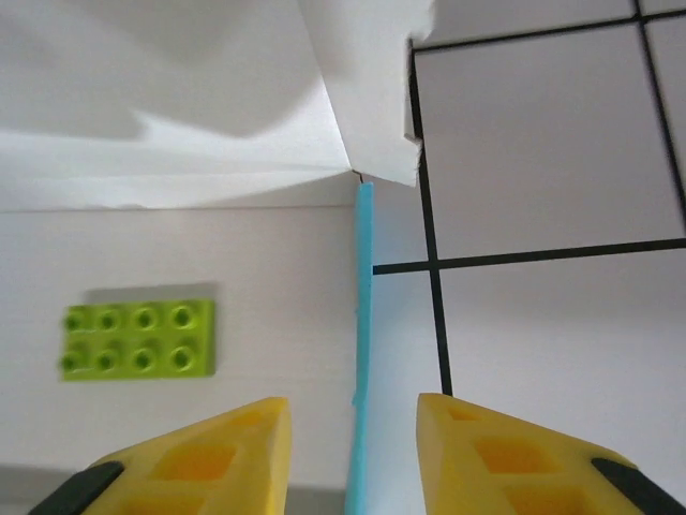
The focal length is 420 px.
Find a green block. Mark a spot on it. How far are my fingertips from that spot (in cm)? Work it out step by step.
Where the fingertips would meet: at (352, 418), depth ≈ 9.3 cm
Green block: at (146, 340), depth ≈ 17.4 cm
Forward = object depth - fingertip depth = 17.4 - 9.3 = 8.1 cm
Right of the fingertips ≈ -8.3 cm
Down from the fingertips ≈ -0.2 cm
Total distance = sqrt(forward^2 + right^2 + down^2) = sqrt(8.1^2 + (-8.3)^2 + (-0.2)^2) = 11.6 cm
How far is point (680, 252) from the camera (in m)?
0.163
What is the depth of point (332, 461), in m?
0.165
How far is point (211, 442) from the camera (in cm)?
7.1
